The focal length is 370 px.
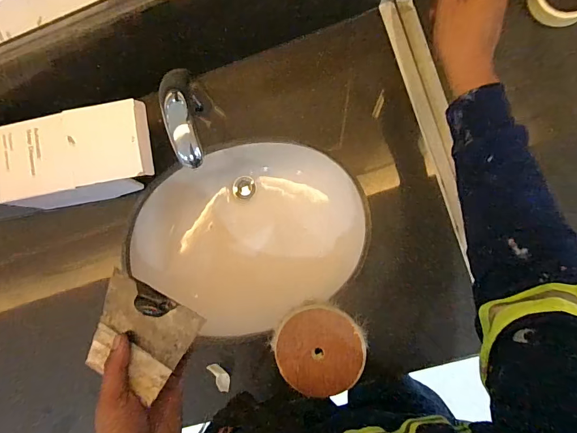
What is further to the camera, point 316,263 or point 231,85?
point 316,263

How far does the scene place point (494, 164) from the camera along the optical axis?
405mm

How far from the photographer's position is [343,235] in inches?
30.41

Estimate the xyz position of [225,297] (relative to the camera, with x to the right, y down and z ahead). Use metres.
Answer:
(-0.144, 0.183, 0.832)

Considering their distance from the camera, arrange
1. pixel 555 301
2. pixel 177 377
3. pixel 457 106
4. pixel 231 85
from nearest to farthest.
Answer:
pixel 555 301
pixel 177 377
pixel 457 106
pixel 231 85

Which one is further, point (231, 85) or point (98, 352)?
point (231, 85)

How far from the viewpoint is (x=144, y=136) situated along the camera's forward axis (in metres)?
0.570

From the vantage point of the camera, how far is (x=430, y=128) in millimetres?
620

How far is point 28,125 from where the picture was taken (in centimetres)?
57.1

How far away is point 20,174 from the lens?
0.574 metres

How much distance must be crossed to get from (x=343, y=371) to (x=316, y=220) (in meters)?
0.331

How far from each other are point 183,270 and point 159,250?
0.222 ft

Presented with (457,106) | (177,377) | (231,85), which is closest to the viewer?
(177,377)

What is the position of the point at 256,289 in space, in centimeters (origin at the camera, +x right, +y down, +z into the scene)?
(-7.5, 16.6, 83.7)

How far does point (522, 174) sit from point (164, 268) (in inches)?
25.55

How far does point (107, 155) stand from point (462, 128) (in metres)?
0.494

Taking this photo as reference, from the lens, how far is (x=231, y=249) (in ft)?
2.737

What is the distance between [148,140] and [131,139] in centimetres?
2.5

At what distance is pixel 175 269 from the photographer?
78.9cm

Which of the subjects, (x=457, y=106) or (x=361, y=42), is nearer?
(x=457, y=106)

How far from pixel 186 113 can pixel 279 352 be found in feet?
1.240

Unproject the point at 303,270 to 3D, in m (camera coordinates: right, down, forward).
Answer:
(0.030, 0.119, 0.814)

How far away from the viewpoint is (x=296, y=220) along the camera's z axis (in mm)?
816
